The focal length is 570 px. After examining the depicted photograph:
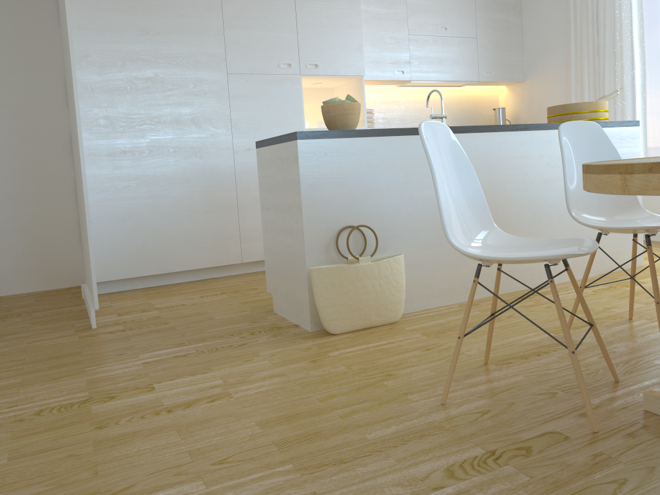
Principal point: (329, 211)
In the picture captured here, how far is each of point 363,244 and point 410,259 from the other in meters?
0.29

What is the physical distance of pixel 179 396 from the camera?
2007 millimetres

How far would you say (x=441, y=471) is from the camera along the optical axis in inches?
55.1

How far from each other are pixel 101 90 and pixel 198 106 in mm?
670

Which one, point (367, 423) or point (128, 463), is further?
point (367, 423)

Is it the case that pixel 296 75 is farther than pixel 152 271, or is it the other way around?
pixel 296 75

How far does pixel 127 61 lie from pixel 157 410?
2.85 m

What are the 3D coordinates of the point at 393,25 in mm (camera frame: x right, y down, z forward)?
(576, -1689, 5178)

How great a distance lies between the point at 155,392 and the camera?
2.06 m

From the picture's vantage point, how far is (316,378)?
2.09 m

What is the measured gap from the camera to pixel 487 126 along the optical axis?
3138 mm

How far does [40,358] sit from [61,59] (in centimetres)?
267

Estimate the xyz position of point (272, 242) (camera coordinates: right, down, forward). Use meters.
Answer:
(-0.31, 0.17, 3.08)

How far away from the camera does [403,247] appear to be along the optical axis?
2.92 meters

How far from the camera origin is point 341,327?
2.63 meters

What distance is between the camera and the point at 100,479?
147cm

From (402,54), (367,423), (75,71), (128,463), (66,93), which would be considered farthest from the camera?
(402,54)

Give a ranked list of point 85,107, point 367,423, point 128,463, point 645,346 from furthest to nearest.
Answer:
point 85,107 → point 645,346 → point 367,423 → point 128,463

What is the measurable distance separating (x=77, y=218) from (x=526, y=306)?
3382 millimetres

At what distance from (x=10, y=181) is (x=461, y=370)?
12.1ft

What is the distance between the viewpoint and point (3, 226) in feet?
13.9

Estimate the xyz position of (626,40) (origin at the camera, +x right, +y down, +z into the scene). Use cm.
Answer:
(247, -142, 475)

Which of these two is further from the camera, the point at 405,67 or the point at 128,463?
the point at 405,67
